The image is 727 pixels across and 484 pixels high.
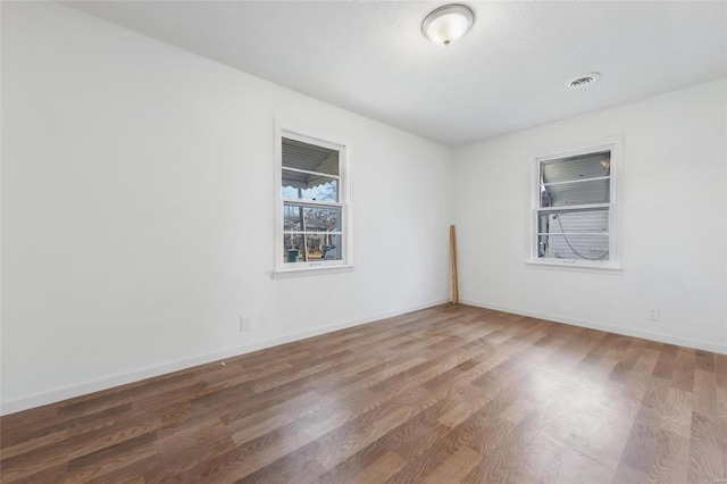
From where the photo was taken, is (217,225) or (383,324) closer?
(217,225)

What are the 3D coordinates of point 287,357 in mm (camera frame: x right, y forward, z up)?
(-701, 2820, -1070)

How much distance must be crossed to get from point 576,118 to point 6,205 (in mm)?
5461

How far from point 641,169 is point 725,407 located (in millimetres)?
2475

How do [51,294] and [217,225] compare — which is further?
[217,225]

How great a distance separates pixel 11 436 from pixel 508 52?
4230mm

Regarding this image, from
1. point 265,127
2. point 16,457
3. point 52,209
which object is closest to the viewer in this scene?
point 16,457

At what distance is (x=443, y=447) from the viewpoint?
1.62 metres

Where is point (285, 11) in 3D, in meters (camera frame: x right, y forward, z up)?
(-0.54, 2.11, 1.60)

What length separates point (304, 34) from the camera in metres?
2.34

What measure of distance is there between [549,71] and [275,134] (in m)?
2.67

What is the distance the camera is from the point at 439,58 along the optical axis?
2625 mm

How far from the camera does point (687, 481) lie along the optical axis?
139 centimetres

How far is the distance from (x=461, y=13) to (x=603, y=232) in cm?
322

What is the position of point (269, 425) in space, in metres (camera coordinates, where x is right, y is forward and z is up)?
(-0.56, 1.81, -1.09)

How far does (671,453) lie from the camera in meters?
1.56

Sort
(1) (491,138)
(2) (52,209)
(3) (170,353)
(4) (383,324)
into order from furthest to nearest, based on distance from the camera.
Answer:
(1) (491,138) > (4) (383,324) > (3) (170,353) > (2) (52,209)

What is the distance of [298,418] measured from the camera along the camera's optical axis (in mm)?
1875

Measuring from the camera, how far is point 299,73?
2.89 meters

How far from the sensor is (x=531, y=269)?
14.1 ft

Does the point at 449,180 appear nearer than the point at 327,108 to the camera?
No

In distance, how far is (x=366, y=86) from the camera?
314cm

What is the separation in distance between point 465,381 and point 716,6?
3092 mm
